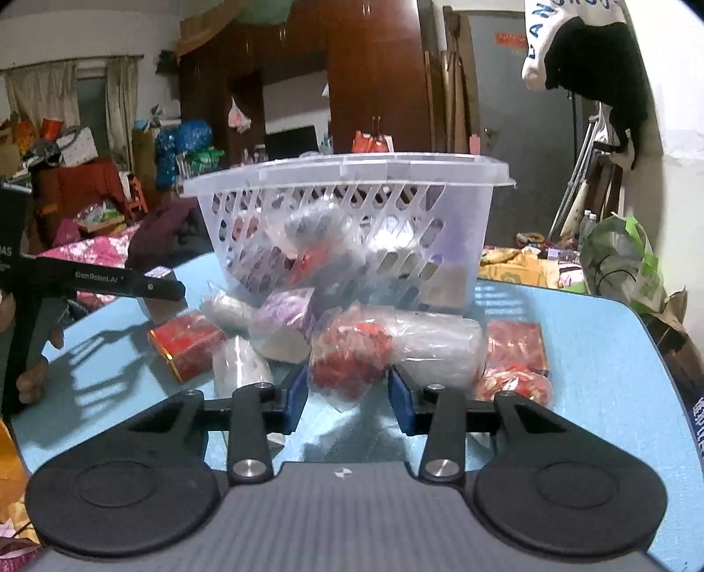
Estimate how far from the lens point x=590, y=428 is. Roughly is fine.
About 140 mm
Is point x=300, y=112 or is point x=565, y=372 the farther one from the camera?
Point x=300, y=112
Which sits closer to the camera, point x=91, y=346 or point x=453, y=71, in this frame?
Point x=91, y=346
which one closer to camera, point x=369, y=82 or point x=405, y=251?
Point x=405, y=251
